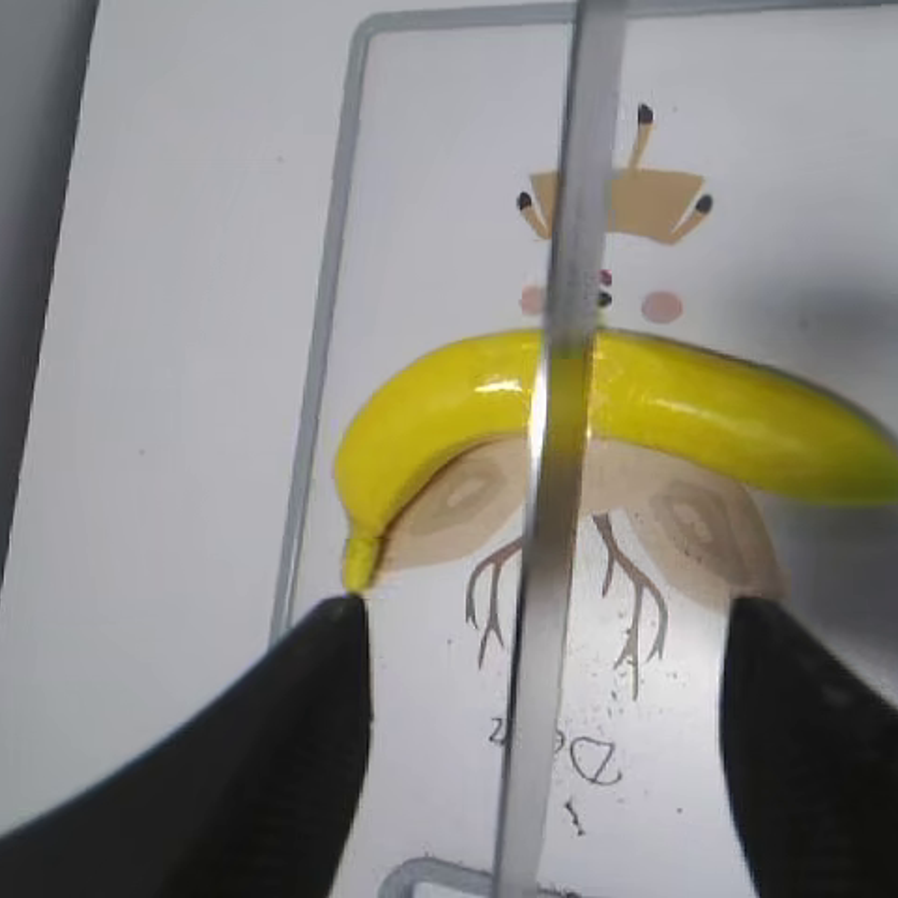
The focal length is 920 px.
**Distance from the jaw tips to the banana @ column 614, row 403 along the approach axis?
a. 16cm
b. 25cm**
a.

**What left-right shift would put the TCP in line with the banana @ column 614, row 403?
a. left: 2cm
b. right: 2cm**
b.

